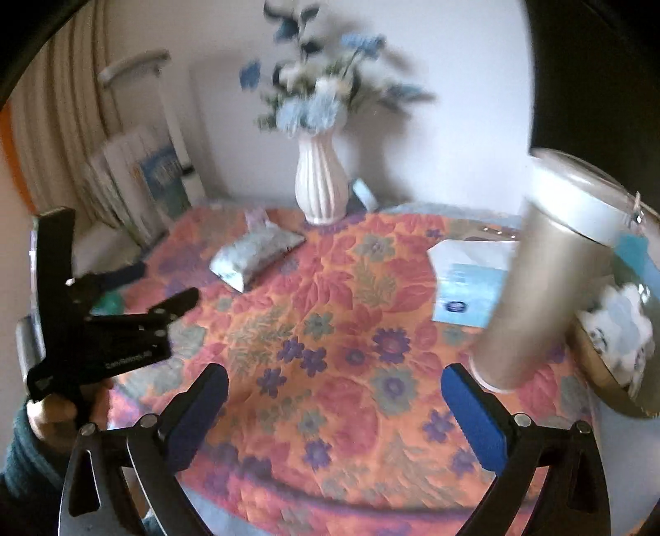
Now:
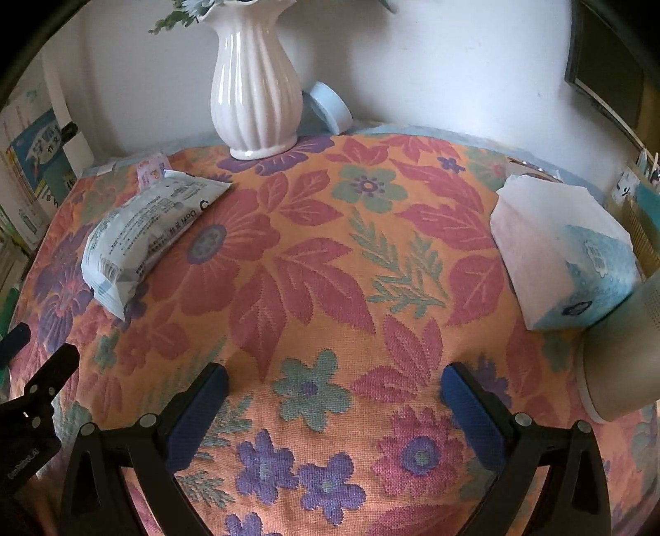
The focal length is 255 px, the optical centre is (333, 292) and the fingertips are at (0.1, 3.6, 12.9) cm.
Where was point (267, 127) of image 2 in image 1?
[326, 206]
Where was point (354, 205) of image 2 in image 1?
[363, 256]
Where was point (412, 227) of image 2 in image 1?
[389, 270]
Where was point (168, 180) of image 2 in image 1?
[269, 229]
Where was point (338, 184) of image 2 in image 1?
[358, 245]
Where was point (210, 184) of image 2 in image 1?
[293, 236]
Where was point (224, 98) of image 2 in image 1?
[303, 186]
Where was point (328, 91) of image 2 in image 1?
[362, 186]
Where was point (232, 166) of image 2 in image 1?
[306, 227]
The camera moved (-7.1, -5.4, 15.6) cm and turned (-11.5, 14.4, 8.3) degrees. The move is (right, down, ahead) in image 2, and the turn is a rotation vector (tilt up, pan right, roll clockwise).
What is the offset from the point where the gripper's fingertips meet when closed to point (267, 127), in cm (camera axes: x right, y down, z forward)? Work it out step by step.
In image 1: (326, 206)
Lens distortion: too large to triangulate
Depth by eye ≈ 18.4 cm
Right of the camera ≈ -5.8 cm
Down from the camera ≈ -14.5 cm
From the fingertips = (right, down, depth) - fingertips = (-5.8, -14.5, 18.4) - (0.1, 3.6, 12.9) = (-5.9, -18.1, 5.5) cm
Between the fingers? no
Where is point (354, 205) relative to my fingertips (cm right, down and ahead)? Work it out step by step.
In image 1: (363, 256)
Lens distortion: small
Corrected for the turn = (363, 256) rotated by (11.5, -14.4, -8.3) degrees = (289, 202)
Parallax in x = 289 - 354 = -65 px
Pixels from centre = 289 - 333 = -44 px
Depth = (focal length * move right - pixels from centre * move ahead) / parallax = (255 * (-7.1) - (-44) * 15.6) / (-65) = (-1810.5 - (-686.4)) / (-65) = -1124.1 / (-65) = 17.3 cm
Right of the camera ≈ 1.5 cm
Down from the camera ≈ -6.2 cm
From the fingertips = (right, down, depth) - fingertips = (1.5, -6.2, 17.3) - (0.1, 3.6, 12.9) = (1.4, -9.8, 4.4) cm
Between the fingers? no
